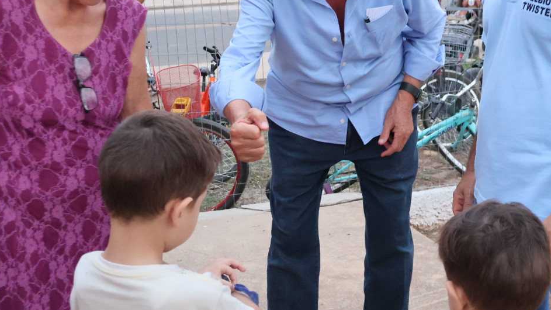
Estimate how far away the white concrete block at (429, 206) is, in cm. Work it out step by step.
Opposite edges: (410, 206), (451, 206)
Physical span ≈ 27.8 cm
Apparent span = 451 - 410 = 41 px
Focal length ≈ 730 px
Distance from the camera = focal length · physical span / apparent span = 730 · 27.8 / 41 = 495.0 cm
